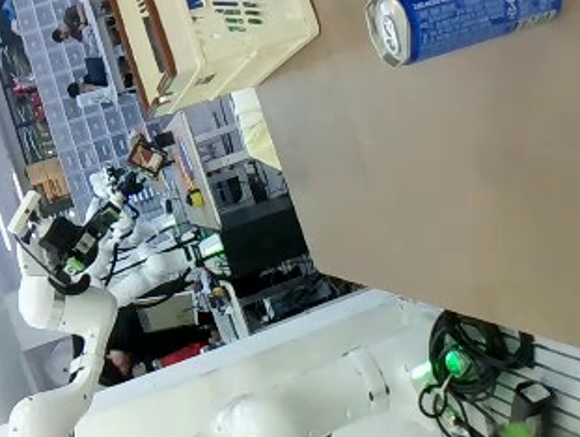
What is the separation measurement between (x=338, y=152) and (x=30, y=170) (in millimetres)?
5062

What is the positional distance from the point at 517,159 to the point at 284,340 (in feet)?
4.934

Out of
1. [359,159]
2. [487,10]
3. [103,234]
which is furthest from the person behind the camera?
[103,234]

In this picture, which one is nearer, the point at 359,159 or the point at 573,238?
the point at 573,238

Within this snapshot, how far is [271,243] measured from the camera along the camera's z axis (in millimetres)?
2998

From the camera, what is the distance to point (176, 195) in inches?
135.93

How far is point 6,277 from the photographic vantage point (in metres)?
5.285

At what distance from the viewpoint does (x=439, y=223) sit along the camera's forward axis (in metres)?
0.704

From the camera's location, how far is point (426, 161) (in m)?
0.682

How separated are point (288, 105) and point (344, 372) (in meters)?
0.416

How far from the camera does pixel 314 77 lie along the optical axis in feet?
2.915

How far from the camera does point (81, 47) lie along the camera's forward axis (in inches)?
211.55

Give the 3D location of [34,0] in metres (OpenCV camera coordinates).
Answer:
(-2.129, -1.837, 5.207)

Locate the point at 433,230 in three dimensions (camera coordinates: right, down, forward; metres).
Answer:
(0.155, 0.013, 0.720)

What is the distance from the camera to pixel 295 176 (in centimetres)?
110.7

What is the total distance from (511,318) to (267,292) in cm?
282.0

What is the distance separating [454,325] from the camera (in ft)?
3.064

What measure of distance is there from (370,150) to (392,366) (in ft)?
1.207

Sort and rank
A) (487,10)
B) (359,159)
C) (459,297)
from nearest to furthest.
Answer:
(487,10), (459,297), (359,159)

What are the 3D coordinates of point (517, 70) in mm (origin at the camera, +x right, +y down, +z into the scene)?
(175, -114, 493)

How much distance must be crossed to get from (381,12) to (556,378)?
0.560 m

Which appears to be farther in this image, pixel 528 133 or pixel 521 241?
pixel 521 241
